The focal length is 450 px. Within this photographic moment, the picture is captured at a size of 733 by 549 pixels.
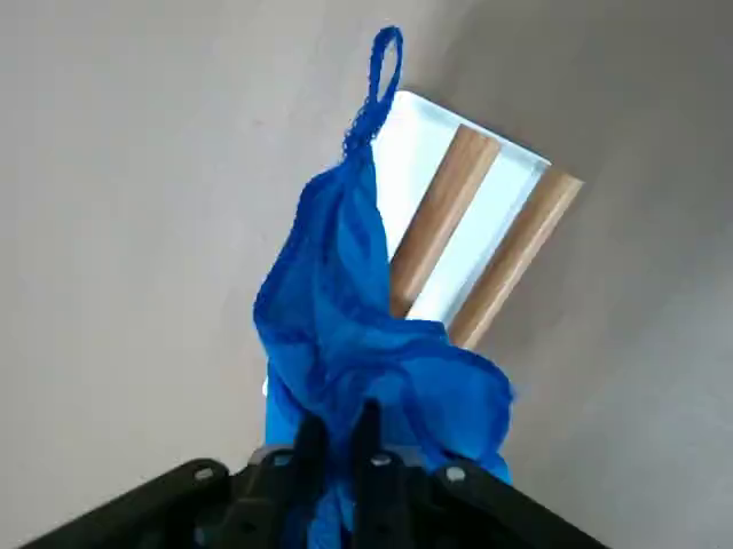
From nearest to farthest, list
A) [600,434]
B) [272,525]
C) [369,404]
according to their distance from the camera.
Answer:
[272,525] < [369,404] < [600,434]

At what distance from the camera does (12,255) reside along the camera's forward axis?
32.2cm

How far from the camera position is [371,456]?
0.366 feet

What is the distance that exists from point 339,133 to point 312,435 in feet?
0.633

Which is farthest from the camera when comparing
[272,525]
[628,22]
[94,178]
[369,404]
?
[94,178]

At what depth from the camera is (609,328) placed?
29.7cm

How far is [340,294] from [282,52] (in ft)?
0.598

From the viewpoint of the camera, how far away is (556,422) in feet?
1.078

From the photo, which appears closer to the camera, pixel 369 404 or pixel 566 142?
pixel 369 404

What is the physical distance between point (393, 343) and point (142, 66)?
0.791 feet

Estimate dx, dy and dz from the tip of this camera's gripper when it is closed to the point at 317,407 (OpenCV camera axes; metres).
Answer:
(-0.007, -0.013, -0.025)

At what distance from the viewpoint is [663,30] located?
231 millimetres

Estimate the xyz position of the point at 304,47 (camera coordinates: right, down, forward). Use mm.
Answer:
(-37, -133, 251)

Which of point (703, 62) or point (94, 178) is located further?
point (94, 178)

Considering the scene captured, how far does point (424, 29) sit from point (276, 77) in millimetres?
88

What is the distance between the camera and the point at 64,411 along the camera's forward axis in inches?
14.69

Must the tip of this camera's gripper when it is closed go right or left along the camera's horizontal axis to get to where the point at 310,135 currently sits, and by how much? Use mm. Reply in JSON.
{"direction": "left", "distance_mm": 27}

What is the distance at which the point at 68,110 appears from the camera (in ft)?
0.913

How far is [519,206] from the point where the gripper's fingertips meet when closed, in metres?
0.176

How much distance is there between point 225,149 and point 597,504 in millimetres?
388

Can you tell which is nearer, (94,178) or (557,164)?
(557,164)

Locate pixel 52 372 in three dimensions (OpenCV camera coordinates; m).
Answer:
(-0.258, 0.075, 0.359)

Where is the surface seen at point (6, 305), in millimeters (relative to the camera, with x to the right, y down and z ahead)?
(-279, 19, 340)

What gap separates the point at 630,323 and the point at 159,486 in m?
0.295

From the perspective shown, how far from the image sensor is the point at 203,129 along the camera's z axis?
0.274m

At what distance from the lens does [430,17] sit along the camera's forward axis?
0.783 ft

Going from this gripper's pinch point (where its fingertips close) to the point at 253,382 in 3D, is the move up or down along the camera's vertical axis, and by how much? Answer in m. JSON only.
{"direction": "down", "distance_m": 0.028}
